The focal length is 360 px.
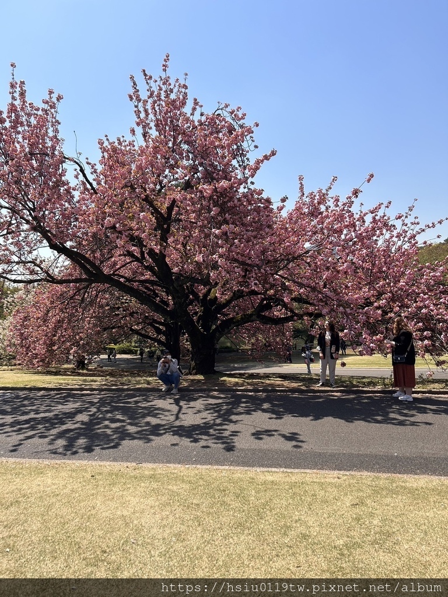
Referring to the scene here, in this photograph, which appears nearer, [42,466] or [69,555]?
[69,555]

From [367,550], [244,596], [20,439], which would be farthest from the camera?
[20,439]

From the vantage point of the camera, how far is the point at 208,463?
4.84m

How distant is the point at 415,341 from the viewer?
9.88 metres

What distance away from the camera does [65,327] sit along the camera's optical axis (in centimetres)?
1700

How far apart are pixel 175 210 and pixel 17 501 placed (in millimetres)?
9458

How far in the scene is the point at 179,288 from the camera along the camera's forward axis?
42.9 feet

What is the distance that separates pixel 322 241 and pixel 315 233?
0.77m

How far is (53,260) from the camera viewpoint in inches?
523

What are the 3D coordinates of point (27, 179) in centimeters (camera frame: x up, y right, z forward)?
(355, -583, 1066)

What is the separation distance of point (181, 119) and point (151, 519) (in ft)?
36.7

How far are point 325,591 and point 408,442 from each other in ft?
12.5

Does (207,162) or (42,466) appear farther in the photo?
(207,162)

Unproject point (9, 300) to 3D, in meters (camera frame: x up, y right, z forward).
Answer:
(-0.13, -13.40, 22.41)

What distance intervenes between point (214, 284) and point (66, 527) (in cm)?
1103

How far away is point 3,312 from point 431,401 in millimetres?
29382

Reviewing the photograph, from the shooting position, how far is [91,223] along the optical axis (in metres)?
10.2

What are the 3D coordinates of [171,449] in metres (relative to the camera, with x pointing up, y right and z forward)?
(-2.30, -0.80, 5.45)

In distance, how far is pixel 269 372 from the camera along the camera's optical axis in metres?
19.5

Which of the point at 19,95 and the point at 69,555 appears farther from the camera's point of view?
the point at 19,95

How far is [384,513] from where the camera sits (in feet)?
10.7

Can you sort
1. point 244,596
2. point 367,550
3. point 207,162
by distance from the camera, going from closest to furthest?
point 244,596 → point 367,550 → point 207,162

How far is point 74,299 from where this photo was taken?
52.9 ft
